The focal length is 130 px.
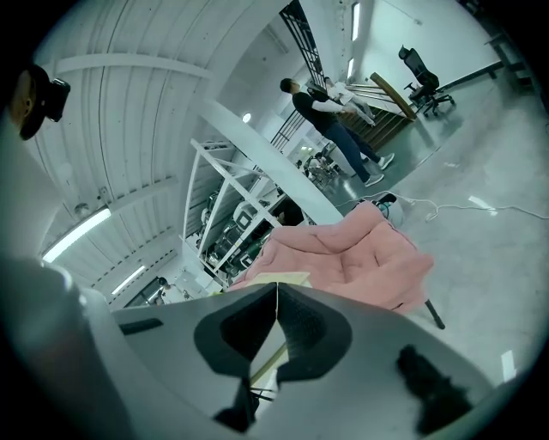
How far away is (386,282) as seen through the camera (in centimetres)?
28.1

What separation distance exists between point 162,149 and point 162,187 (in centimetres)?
71.0

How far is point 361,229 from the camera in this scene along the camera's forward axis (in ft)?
2.310

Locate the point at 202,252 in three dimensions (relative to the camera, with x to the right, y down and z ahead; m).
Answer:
(-1.378, 0.639, 2.211)

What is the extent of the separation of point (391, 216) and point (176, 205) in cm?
397.7

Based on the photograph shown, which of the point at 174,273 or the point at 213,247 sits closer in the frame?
the point at 213,247

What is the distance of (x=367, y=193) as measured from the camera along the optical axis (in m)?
1.565

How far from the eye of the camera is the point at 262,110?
5.624 meters

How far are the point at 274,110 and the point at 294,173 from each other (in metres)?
6.959

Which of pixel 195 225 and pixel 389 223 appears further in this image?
pixel 195 225

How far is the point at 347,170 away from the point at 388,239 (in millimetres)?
2508

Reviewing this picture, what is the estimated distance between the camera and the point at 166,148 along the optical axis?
1.592 meters

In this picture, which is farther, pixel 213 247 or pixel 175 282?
pixel 175 282

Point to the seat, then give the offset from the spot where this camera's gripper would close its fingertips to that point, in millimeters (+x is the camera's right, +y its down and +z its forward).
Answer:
(360, 259), offset (499, 184, 550)

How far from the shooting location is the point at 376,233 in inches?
25.33

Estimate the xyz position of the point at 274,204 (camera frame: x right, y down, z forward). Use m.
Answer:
(-0.018, -0.135, 1.218)

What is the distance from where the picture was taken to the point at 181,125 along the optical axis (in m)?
1.490

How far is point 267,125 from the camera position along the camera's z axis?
629.5 cm
